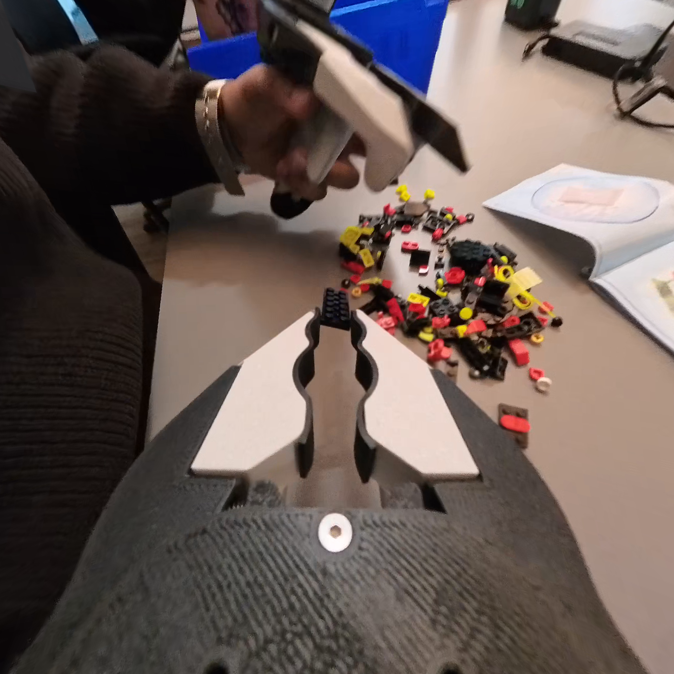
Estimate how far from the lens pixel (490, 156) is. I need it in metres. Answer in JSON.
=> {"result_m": 0.308}
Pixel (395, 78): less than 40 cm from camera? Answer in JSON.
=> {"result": true}
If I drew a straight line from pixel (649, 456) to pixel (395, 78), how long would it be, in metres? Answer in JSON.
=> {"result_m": 0.265}
